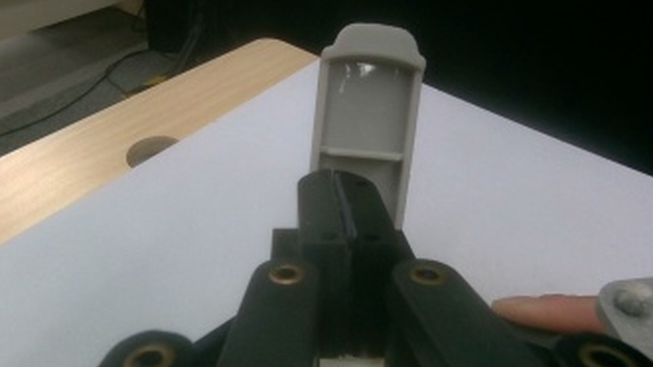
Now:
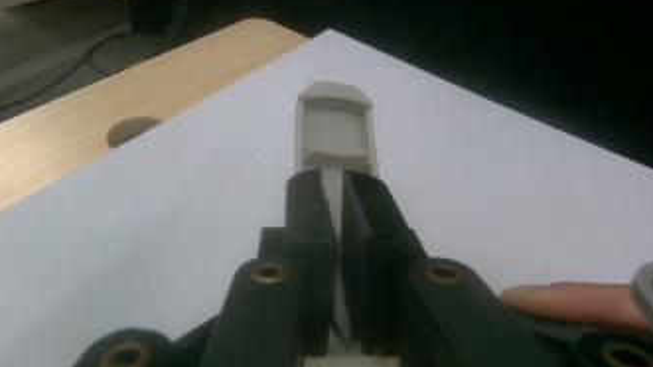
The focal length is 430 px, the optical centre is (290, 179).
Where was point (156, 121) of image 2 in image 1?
[173, 140]
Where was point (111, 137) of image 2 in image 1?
[130, 156]
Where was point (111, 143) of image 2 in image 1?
[130, 161]
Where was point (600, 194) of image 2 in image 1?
[606, 205]
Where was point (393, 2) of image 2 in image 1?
[401, 18]
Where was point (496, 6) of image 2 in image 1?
[503, 20]
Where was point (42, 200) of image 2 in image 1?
[67, 217]
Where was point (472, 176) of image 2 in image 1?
[476, 189]
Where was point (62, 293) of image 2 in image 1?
[85, 303]
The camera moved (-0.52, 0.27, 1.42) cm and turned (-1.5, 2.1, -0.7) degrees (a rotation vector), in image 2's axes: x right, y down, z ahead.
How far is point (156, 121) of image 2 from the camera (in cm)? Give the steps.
Match in image 1: (173, 140)
Lens distortion: small
With the camera's turn undone = (173, 140) rotated by (1.5, -2.1, 0.7) degrees = (156, 127)
Parallax in y = 127 − 121 = 6 px, too small to triangulate
Estimated depth ≈ 35.2 cm
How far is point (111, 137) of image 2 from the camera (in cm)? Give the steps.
Match in image 1: (130, 156)
Lens distortion: small
With the camera's turn undone = (130, 156) rotated by (1.5, -2.1, 0.7) degrees = (112, 142)
Parallax in y = 142 − 137 = 5 px, too small to triangulate
Estimated depth ≈ 33.1 cm
